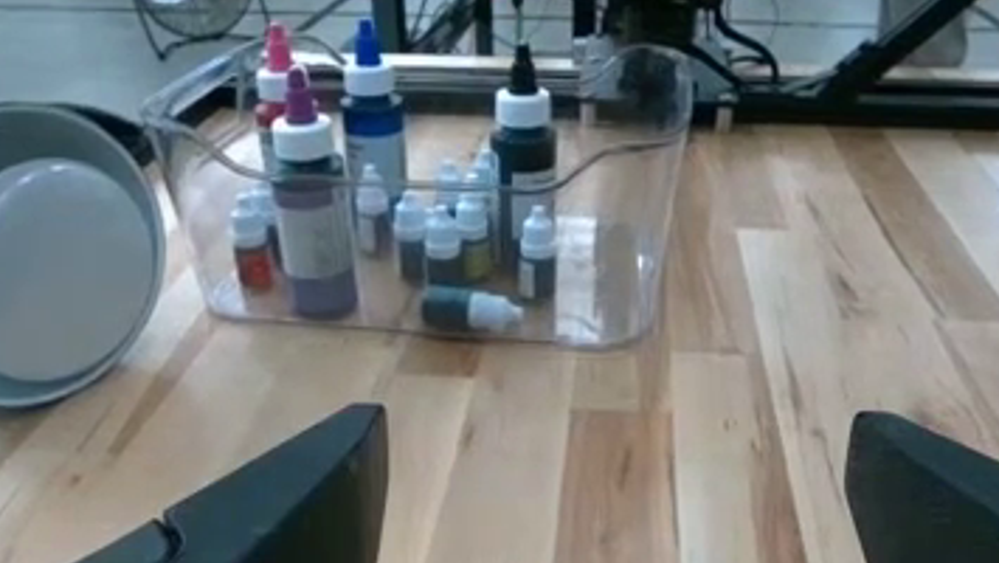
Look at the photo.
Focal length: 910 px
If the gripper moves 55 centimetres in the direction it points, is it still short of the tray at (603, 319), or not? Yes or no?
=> No
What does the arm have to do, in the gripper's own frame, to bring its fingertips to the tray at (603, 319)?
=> 1.2 centimetres right, 10.3 centimetres down, 30.9 centimetres forward
